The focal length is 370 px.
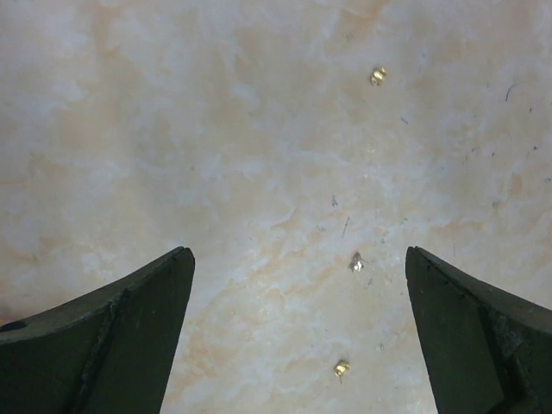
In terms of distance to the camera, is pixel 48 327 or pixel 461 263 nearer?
pixel 48 327

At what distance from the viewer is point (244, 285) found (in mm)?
316

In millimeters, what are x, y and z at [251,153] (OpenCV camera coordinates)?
(-19, -43, 301)

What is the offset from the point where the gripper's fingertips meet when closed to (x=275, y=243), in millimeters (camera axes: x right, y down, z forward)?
(-9, 11, 165)

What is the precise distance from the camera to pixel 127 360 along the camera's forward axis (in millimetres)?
94

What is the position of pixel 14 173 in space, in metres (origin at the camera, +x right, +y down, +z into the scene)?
(-0.193, -0.025, 0.284)

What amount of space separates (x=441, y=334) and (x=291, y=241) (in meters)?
0.21

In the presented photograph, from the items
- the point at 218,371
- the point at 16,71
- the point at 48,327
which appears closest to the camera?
the point at 48,327

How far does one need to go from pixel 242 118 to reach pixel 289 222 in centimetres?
9.3

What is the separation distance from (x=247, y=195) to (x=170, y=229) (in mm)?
67

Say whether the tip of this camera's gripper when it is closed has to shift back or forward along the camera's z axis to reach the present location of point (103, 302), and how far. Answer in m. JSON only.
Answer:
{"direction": "back", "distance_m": 0.058}

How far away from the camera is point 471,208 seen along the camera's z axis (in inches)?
12.98

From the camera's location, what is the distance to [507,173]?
32.9cm

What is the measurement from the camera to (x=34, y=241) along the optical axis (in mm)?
292

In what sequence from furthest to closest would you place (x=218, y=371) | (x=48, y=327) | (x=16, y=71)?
(x=218, y=371) > (x=16, y=71) > (x=48, y=327)

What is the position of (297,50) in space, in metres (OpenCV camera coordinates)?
(0.017, -0.124, 0.293)

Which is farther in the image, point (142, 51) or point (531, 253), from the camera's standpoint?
point (531, 253)

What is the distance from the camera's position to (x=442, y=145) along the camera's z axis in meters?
0.32

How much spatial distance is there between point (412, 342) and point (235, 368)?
16.5cm

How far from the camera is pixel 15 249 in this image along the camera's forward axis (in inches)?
11.45

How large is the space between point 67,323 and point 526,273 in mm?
395

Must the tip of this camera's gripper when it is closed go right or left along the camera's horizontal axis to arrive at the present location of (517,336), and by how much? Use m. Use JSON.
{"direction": "right", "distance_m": 0.039}

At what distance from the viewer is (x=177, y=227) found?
303 millimetres

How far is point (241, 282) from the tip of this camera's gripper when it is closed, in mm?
176

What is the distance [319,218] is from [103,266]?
0.18 meters

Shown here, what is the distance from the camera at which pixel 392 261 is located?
328mm

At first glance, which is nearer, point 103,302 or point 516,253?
point 103,302
